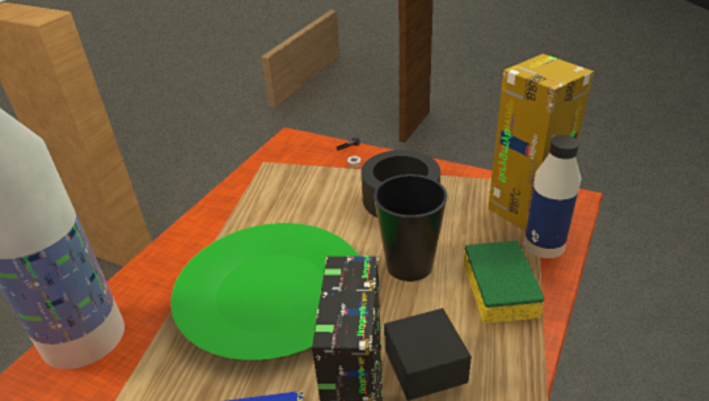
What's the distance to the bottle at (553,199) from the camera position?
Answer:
25.6 inches
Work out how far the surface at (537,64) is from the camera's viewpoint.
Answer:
26.6 inches
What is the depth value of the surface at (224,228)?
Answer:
30.8 inches
